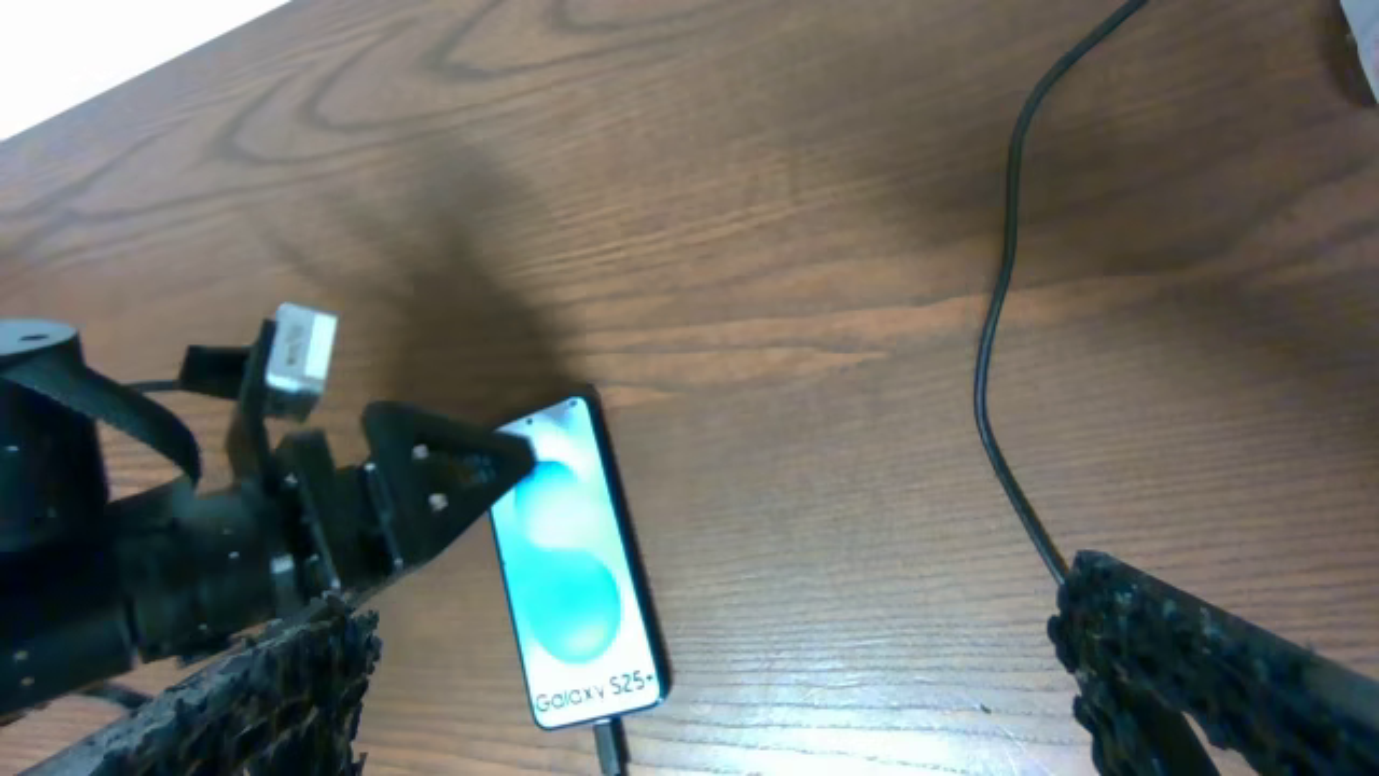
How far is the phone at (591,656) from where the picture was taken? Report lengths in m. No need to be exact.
Around 0.34 m.
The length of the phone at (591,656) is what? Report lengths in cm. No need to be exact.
close to 15 cm
